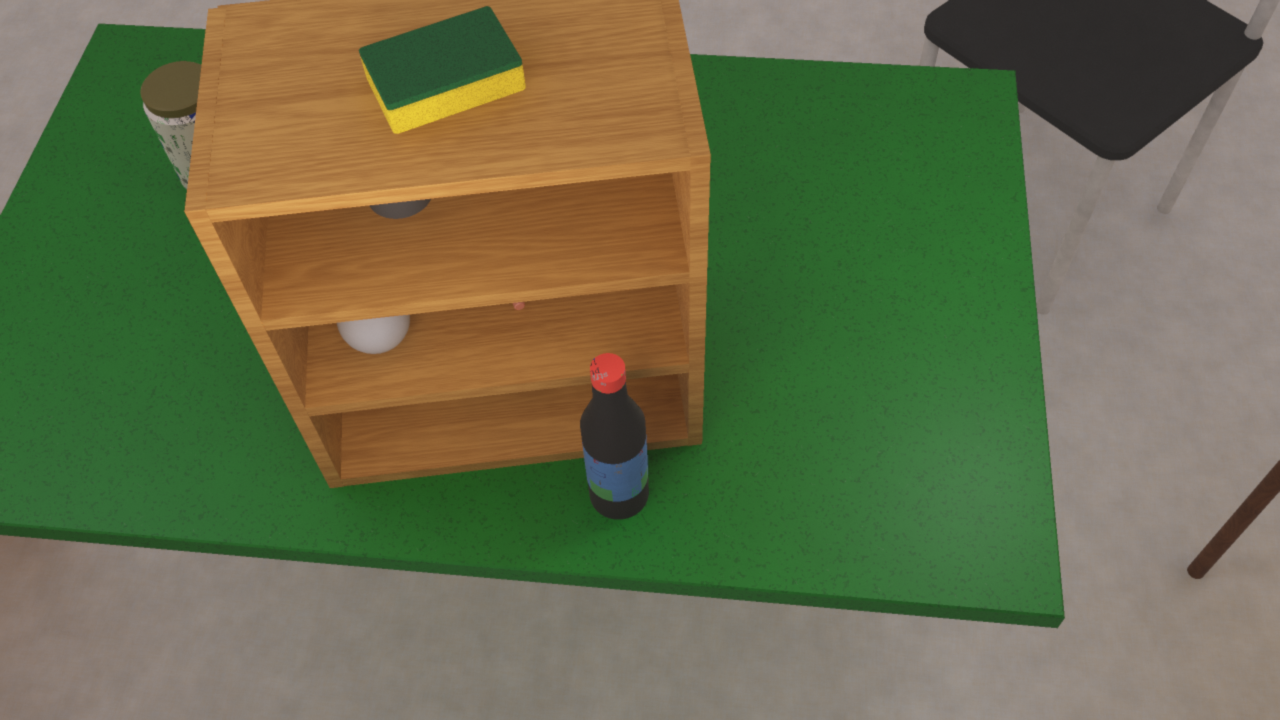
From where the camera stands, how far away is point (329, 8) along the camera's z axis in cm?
98.9

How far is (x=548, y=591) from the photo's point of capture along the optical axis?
204.9cm

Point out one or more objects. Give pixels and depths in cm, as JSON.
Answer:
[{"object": "sponge", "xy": [442, 69], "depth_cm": 90.1}]

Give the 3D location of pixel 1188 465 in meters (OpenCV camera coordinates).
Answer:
(0.972, 0.187, 2.145)

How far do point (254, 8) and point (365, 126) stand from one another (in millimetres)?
174

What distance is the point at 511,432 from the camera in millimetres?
1245

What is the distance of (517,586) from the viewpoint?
2.056m

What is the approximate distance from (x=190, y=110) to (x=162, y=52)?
314mm

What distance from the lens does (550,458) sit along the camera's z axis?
123.6 cm

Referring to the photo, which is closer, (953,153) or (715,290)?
(715,290)

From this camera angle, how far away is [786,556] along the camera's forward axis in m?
1.176

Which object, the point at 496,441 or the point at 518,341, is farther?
the point at 496,441

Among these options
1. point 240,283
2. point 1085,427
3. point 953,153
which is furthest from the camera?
point 1085,427

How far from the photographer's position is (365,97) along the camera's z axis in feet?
3.055

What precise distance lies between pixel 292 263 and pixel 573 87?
28.8 cm

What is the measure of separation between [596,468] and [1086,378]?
142.5 cm

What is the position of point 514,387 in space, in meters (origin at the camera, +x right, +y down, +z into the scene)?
(-0.116, 0.025, 1.118)

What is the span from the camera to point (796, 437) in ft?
4.098
